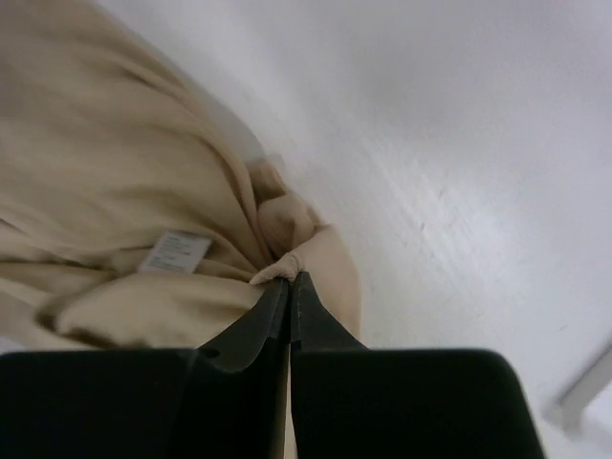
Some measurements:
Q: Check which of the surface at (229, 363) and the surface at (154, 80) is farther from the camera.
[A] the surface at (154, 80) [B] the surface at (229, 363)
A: A
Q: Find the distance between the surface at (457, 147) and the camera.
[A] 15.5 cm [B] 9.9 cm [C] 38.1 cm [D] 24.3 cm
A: D
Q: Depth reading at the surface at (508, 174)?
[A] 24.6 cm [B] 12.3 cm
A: A
